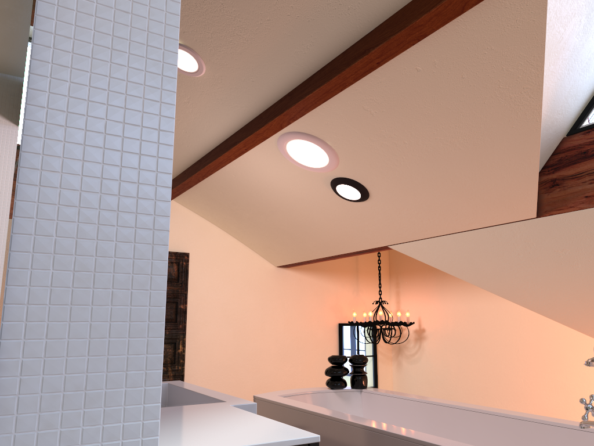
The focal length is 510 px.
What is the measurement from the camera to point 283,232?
3.93m

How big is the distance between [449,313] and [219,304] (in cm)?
205

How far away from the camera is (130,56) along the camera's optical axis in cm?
63

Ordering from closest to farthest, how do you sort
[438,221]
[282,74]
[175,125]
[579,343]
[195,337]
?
[282,74]
[438,221]
[175,125]
[579,343]
[195,337]

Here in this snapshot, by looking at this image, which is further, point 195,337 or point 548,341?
point 195,337

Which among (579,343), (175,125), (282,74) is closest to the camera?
(282,74)

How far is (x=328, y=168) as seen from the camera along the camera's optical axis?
113 inches

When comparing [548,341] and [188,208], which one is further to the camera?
[188,208]

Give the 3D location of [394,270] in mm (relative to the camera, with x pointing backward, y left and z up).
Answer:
(-5290, -1000, -275)

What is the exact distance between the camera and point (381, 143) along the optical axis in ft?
8.20

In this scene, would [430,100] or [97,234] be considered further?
[430,100]

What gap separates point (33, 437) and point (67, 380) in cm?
6

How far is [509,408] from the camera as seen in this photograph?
13.3 feet

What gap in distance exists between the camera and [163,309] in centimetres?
60

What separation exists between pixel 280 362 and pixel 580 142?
3044 millimetres

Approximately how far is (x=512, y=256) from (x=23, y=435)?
8.56ft

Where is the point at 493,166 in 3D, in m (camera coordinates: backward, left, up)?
(-2.31, -0.88, 0.34)

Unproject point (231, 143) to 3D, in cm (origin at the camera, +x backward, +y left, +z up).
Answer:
(-295, 37, 58)

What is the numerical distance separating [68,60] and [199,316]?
376cm

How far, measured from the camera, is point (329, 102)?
237 cm

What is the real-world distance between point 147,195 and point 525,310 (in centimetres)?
392

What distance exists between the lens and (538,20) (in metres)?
1.64

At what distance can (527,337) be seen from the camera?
394cm
